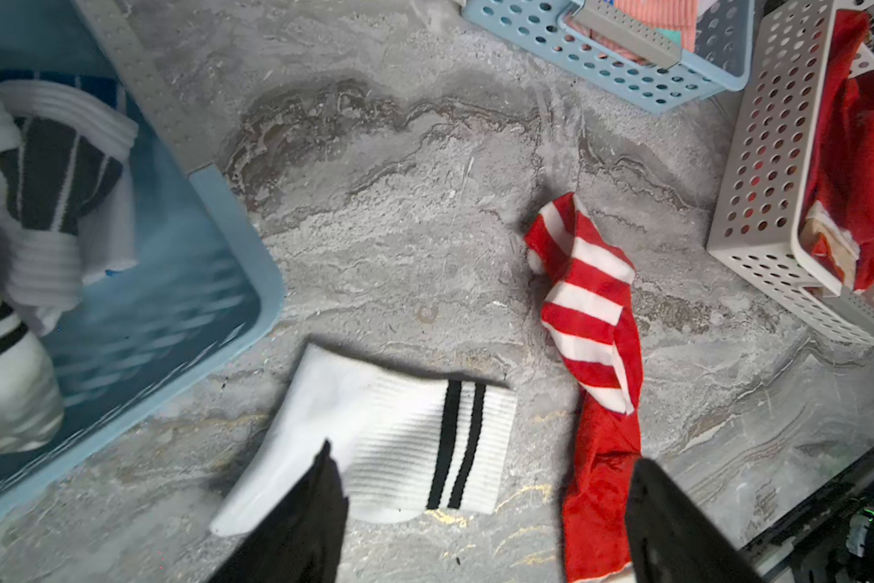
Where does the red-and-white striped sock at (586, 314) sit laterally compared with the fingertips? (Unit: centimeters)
Roughly 7 centimeters right for the red-and-white striped sock at (586, 314).
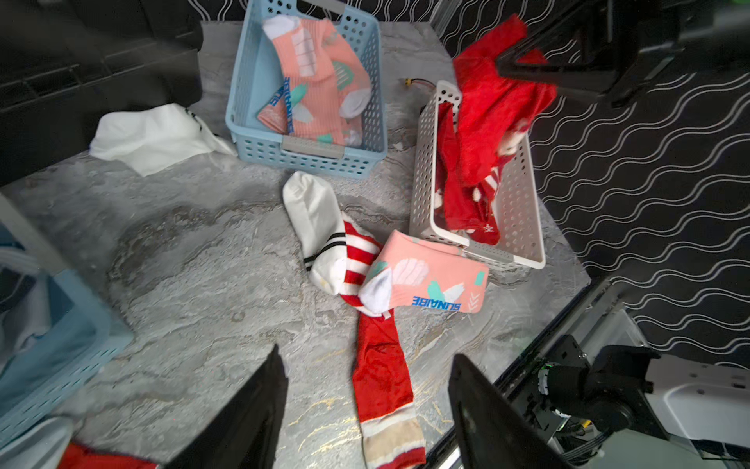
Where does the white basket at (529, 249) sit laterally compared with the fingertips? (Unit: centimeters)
Roughly 26 centimeters right for the white basket at (529, 249).
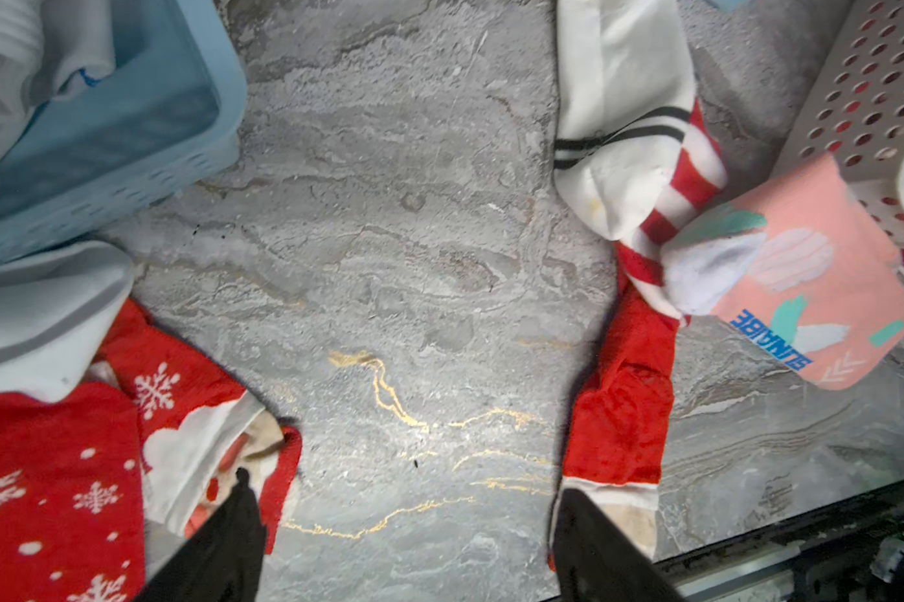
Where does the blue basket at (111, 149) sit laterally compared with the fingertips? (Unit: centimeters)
Roughly 14 centimeters left for the blue basket at (111, 149).
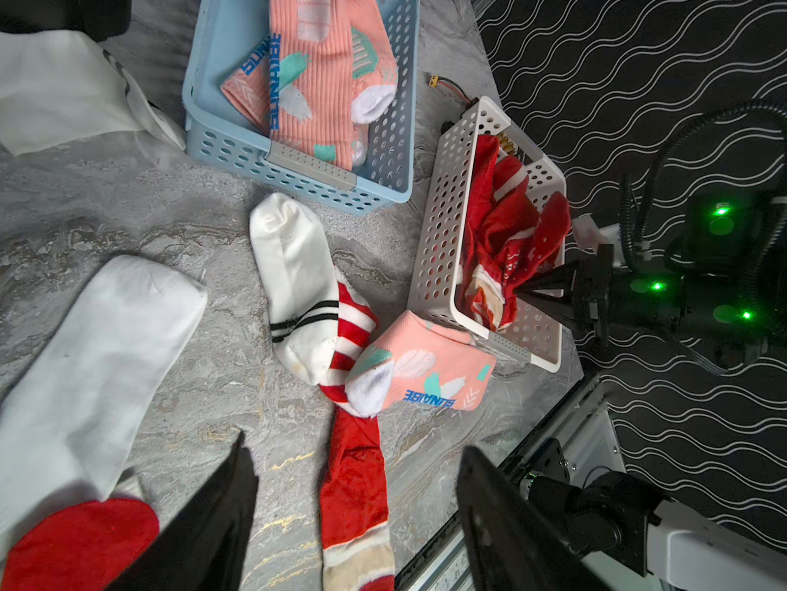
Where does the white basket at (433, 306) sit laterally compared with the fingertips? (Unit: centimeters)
Roughly 8 centimeters right for the white basket at (433, 306).
